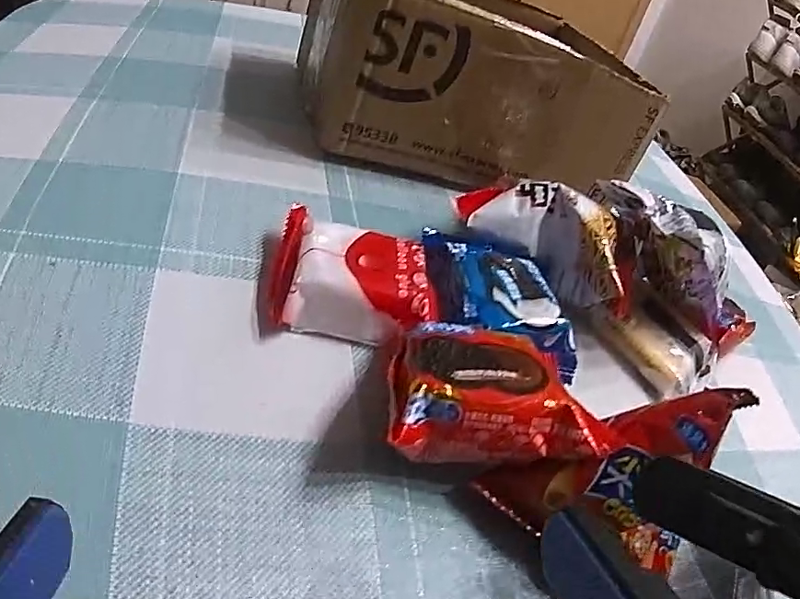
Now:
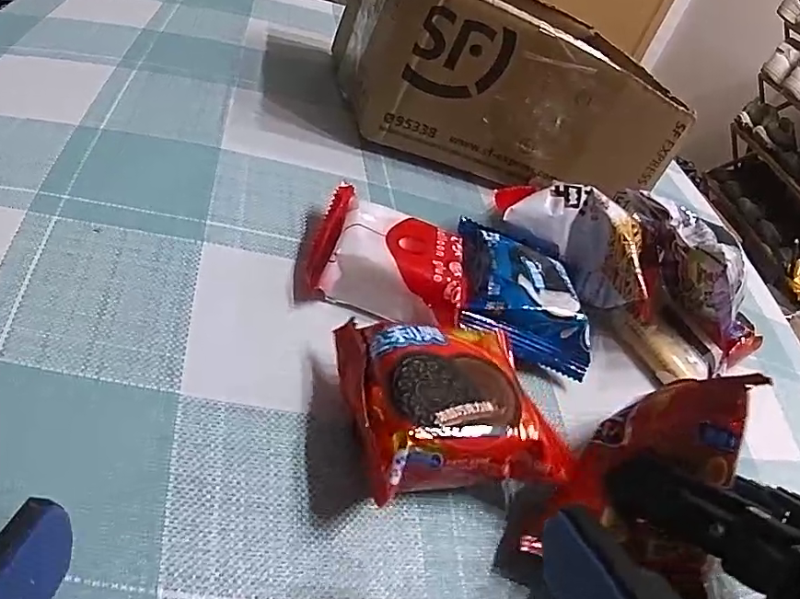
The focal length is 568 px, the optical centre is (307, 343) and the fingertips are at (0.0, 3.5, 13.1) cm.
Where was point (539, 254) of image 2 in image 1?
[510, 258]
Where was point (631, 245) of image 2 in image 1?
[603, 240]
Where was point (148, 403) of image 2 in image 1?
[98, 433]
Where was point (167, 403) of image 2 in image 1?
[116, 432]
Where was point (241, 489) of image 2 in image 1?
[189, 515]
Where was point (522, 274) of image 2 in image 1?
[496, 287]
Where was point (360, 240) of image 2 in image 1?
[319, 264]
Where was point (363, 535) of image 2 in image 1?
[315, 557]
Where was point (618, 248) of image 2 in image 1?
[589, 245]
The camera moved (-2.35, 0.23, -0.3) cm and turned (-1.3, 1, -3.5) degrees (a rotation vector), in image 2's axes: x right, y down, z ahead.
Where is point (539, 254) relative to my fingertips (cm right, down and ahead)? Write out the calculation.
Match in image 1: (510, 258)
Lens distortion: too large to triangulate
Depth ≈ 27.6 cm
Right of the camera ≈ 12.1 cm
Down from the camera ≈ -4.6 cm
From the fingertips = (right, down, depth) - fingertips = (12.1, -4.6, 27.6) - (0.0, 3.5, 13.1) = (12.1, -8.1, 14.5) cm
Between the fingers? no
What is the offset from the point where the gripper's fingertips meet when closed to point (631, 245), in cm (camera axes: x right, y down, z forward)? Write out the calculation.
Match in image 1: (603, 240)
Lens distortion: too large to triangulate
Depth ≈ 27.1 cm
Right of the camera ≈ 17.7 cm
Down from the camera ≈ -5.4 cm
From the fingertips = (right, down, depth) - fingertips = (17.7, -5.4, 27.1) - (0.0, 3.5, 13.1) = (17.7, -8.9, 14.0) cm
Between the fingers? no
